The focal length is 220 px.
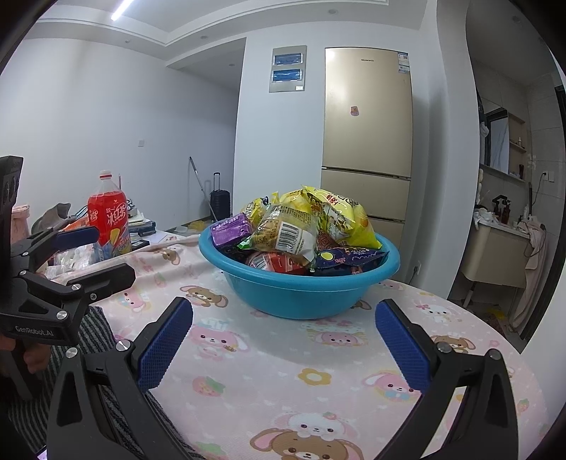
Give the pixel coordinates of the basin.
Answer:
[301,294]

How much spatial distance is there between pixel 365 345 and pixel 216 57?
3.125 meters

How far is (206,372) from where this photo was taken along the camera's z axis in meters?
0.196

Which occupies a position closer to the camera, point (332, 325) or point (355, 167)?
point (332, 325)

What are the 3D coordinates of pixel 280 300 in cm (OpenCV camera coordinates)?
(-0.3, 8.2, 26.9)

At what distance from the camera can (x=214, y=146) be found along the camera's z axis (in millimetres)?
3266

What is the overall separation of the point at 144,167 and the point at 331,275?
2.750m

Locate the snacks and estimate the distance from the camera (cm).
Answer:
[301,230], 31.6 cm

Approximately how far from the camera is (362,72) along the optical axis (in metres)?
0.937

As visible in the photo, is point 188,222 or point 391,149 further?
point 188,222

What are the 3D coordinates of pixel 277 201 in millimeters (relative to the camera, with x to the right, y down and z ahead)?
(-11, -69, 436)

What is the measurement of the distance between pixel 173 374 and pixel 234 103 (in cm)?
417.2

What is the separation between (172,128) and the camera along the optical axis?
7.923 feet

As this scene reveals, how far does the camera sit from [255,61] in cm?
157.8

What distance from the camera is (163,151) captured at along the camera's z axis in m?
2.408

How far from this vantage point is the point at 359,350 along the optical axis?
9.58 inches

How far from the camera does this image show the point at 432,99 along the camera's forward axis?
1095 mm

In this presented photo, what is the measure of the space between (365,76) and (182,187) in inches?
108.85

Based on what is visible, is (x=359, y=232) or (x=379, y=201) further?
(x=379, y=201)
